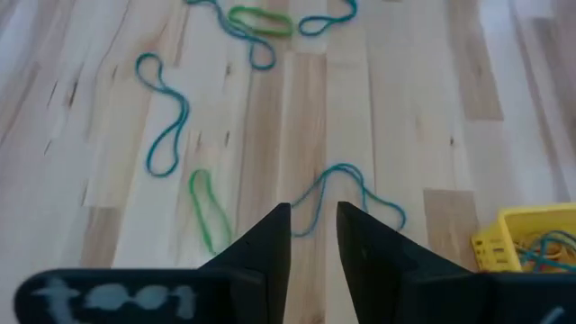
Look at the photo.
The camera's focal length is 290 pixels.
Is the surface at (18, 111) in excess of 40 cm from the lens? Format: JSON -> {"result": false}
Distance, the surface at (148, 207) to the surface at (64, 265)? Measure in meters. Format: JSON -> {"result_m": 0.077}
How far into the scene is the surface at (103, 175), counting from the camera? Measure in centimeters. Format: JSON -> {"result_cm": 26.1}
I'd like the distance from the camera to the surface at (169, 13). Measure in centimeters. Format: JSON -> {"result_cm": 32.8}
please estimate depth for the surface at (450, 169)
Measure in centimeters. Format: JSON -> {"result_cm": 26.8}
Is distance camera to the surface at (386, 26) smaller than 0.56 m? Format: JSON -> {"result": true}
